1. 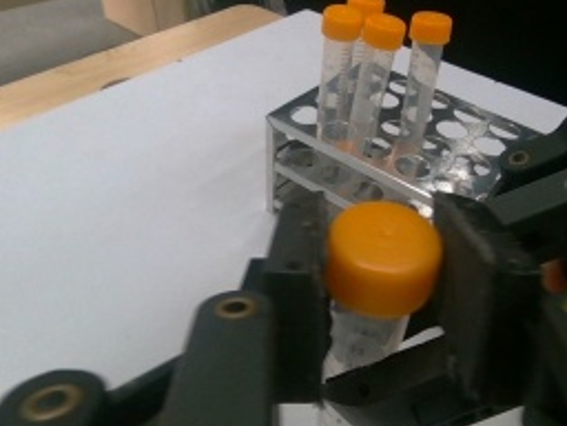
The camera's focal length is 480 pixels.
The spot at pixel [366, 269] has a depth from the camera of 8.6 cm.
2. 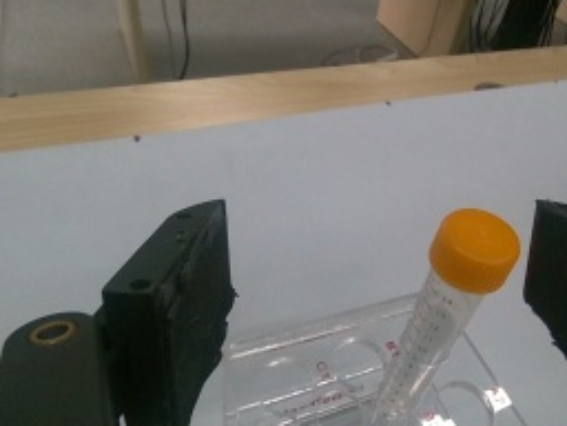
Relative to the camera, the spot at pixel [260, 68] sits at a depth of 184.8 cm.
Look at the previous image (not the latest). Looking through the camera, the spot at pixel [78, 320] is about 26.0 cm away.
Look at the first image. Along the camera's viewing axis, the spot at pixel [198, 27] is 58.8 cm out.
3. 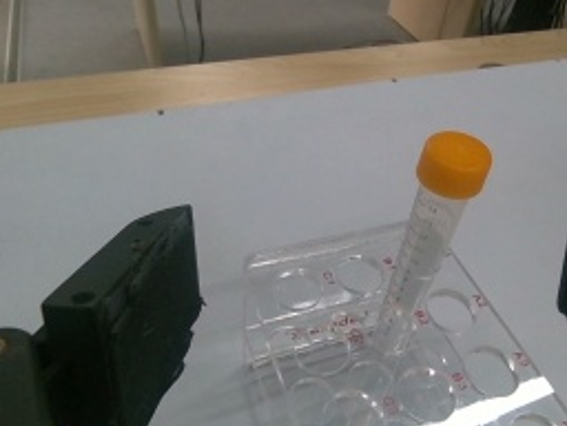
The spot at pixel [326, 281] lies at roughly 16.6 cm from the camera.
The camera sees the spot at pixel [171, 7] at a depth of 163.5 cm.
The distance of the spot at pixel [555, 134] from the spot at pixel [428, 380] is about 31.5 cm.
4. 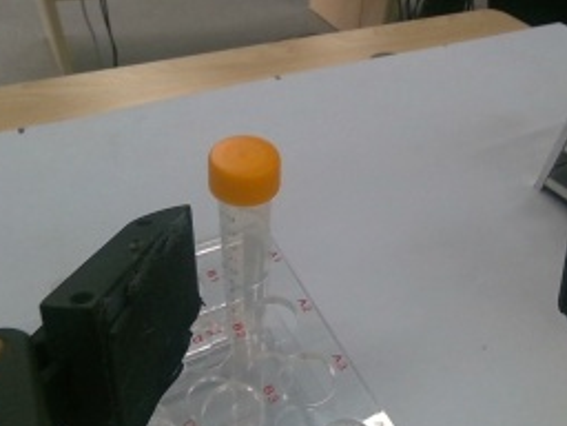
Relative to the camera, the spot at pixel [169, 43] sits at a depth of 197.2 cm.
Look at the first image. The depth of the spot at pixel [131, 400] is 6.7 cm.
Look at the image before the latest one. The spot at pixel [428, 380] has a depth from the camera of 14.2 cm.
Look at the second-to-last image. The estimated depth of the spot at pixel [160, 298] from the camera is 8.0 cm.
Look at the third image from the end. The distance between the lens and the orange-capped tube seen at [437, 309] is 12.8 cm.
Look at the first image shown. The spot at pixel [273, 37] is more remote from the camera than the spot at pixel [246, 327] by 46.1 cm.
